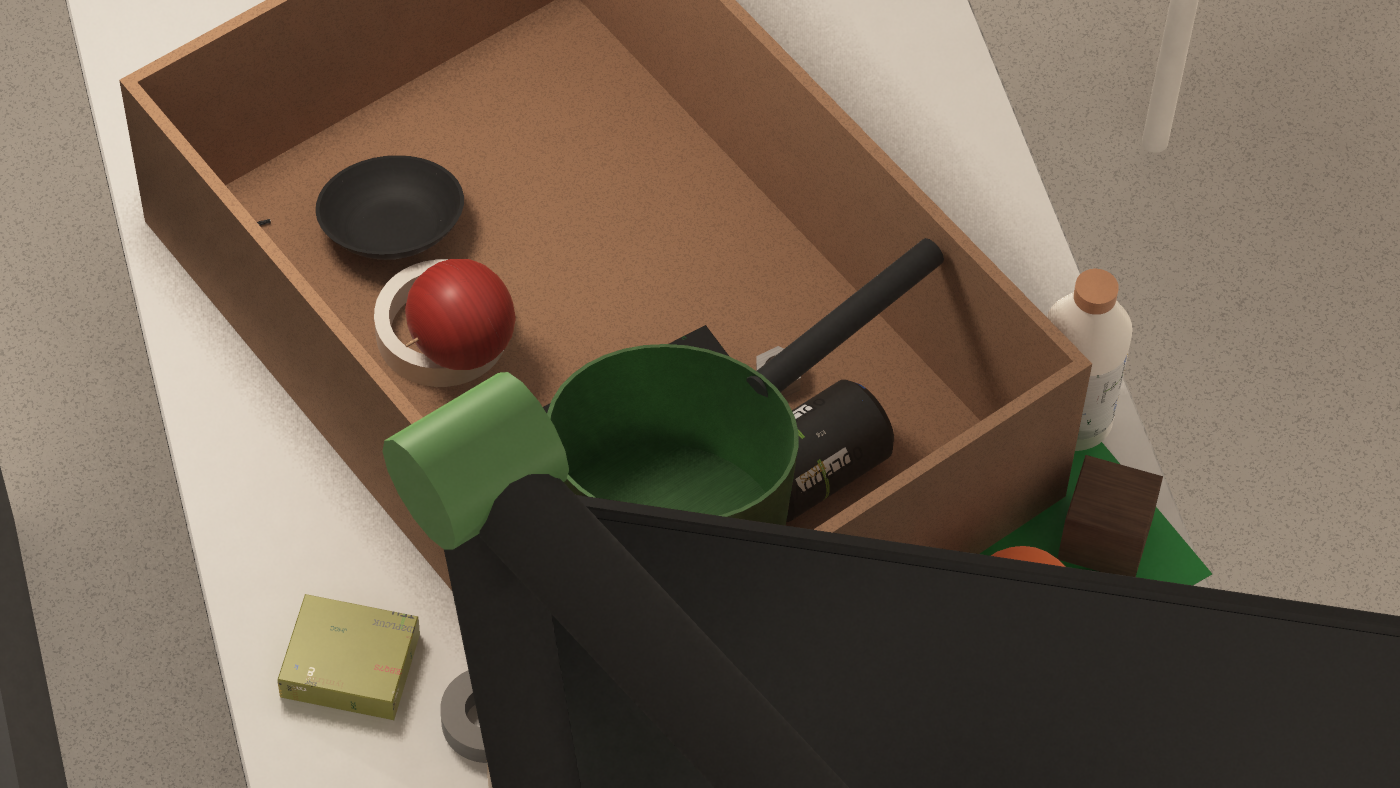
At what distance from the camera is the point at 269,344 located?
2.575m

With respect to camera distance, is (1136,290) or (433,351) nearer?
(433,351)

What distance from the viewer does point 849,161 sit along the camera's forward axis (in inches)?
100.63

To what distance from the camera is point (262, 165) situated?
2714 mm

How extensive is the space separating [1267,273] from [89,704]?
4.219ft

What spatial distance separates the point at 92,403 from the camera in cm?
359.3

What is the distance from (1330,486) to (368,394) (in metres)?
1.427

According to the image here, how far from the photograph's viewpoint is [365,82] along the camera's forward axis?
2724 millimetres

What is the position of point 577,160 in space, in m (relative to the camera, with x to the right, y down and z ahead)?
(-0.094, -0.178, 2.723)

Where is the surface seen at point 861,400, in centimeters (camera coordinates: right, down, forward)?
(11.4, 0.5, 252.7)

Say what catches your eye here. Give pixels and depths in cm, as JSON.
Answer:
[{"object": "box", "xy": [349, 657], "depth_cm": 245.2}]

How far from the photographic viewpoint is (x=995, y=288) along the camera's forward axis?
97.14 inches

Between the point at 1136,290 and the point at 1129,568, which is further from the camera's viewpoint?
the point at 1136,290

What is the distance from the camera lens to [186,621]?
136.05 inches

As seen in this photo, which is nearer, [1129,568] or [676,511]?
[676,511]

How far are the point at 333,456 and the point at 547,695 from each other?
62.6 cm

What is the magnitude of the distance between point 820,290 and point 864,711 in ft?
2.018

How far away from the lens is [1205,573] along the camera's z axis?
2.534 metres
